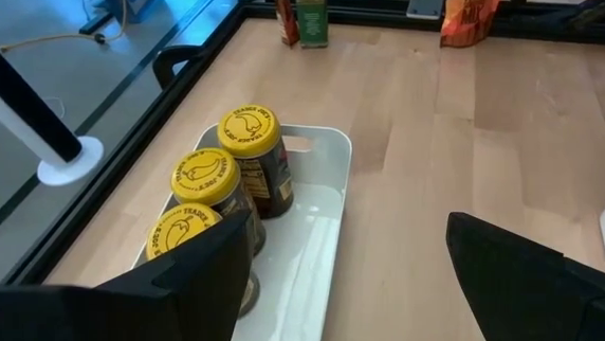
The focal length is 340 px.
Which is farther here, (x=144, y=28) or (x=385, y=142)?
(x=144, y=28)

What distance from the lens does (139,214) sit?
368mm

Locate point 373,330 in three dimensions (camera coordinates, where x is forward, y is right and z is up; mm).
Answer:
(272, 57, -128)

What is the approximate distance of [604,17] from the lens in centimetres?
47.1

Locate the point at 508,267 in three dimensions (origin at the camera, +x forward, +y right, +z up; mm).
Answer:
(75, 46, -22)

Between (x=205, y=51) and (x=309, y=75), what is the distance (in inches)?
6.61

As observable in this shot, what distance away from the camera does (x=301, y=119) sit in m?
0.434

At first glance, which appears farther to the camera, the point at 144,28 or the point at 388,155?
the point at 144,28

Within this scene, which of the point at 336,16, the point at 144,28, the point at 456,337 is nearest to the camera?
the point at 456,337

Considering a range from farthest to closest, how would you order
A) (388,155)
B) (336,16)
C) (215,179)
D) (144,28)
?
(144,28), (336,16), (388,155), (215,179)

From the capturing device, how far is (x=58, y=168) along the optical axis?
1.622m

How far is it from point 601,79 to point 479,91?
0.508 ft

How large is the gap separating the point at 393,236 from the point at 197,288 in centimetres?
27.6

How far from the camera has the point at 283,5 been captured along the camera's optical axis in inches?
20.04

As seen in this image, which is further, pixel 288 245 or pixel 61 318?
pixel 288 245

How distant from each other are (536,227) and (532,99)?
0.613 ft

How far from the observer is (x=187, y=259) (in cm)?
7.2

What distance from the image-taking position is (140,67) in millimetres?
2183

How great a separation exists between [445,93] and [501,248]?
40.1 cm

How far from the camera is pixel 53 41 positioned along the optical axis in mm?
2493

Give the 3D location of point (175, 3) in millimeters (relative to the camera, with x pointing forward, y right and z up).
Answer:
(2688, -1000, 1308)

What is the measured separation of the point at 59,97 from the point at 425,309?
241.6 cm

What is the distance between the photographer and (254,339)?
275mm
